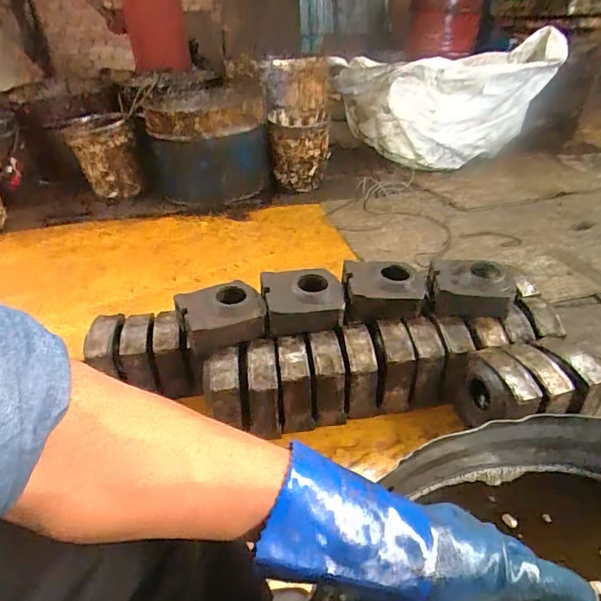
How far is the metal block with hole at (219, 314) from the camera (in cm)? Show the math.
Edge pixels: (184, 328), (263, 300)
Actual size ≈ 19.9 cm
Size in pixels = √((263 − 184)² + (328 − 300)²) = 84 px
Focal length ≈ 460 px
Depth = focal length × actual size / size in pixels = 460 × 19.9 / 84 = 109.0 cm
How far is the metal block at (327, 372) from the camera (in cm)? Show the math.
Edge pixels: (325, 331), (333, 424)
Actual size ≈ 21.5 cm
Size in pixels = √((333 − 325)² + (424 − 331)²) = 93 px
Depth = focal length × actual size / size in pixels = 460 × 21.5 / 93 = 106.3 cm
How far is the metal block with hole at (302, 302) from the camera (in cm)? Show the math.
Edge pixels: (260, 293), (343, 293)
Actual size ≈ 20.1 cm
Size in pixels = 343 − 260 = 83 px
Depth = focal length × actual size / size in pixels = 460 × 20.1 / 83 = 111.4 cm
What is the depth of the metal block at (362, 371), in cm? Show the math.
Edge pixels: (359, 326), (365, 417)
Actual size ≈ 21.5 cm
Size in pixels = √((365 − 359)² + (417 − 326)²) = 91 px
Depth = focal length × actual size / size in pixels = 460 × 21.5 / 91 = 108.7 cm
